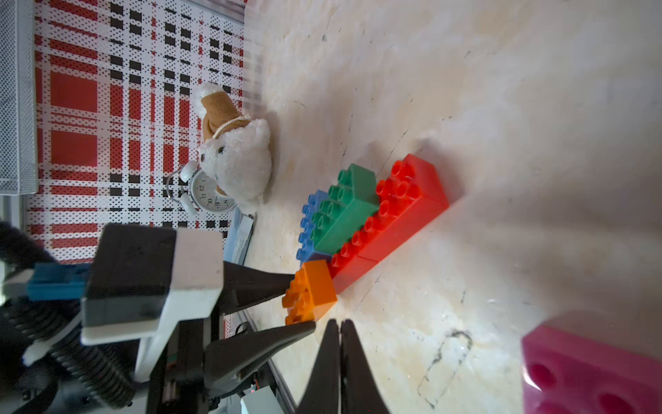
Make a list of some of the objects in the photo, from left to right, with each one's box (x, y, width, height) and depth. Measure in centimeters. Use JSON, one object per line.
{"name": "white plush toy", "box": [192, 83, 80, 131], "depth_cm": 36.0}
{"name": "blue toy block", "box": [296, 190, 35, 75], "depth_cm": 19.1}
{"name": "green toy block", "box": [311, 164, 68, 91], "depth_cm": 14.6}
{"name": "red toy block", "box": [329, 243, 49, 52], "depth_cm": 17.2}
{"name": "red toy block", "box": [352, 154, 97, 108], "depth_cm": 12.3}

